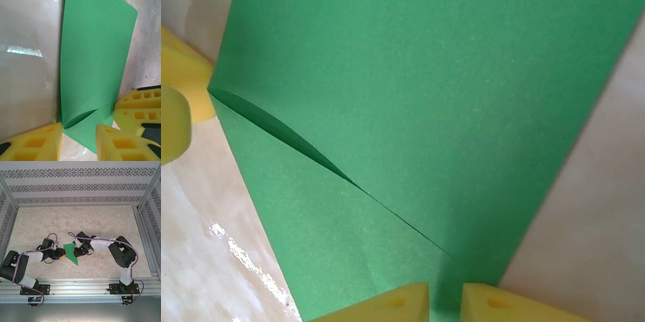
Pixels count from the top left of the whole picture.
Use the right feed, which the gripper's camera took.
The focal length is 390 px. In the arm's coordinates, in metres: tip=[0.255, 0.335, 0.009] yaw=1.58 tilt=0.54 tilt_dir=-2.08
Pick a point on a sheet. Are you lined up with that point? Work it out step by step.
Sheet: at (426, 64)
Where the gripper would land: (448, 300)
Gap right in the picture ≈ -0.003 m
Gap up in the picture ≈ 0.056 m
Picture right, in the arm's axes = (cos(yaw), sin(yaw)) = (cos(1.58), sin(1.58)) = (-0.009, 1.000)
Picture up, in the arm's axes = (-sin(yaw), cos(yaw)) = (-1.000, -0.009)
Move = gap right × picture right + gap up × picture up = -0.003 × (-0.009, 1.000) + 0.056 × (-1.000, -0.009) = (-0.056, -0.004) m
Target = tip + move = (0.255, 0.335) + (-0.056, -0.004) = (0.199, 0.331) m
Distance to move = √((-0.056)² + (-0.004)²) = 0.056 m
Lined up (within 0.02 m)? 0.056 ≥ 0.02, so no
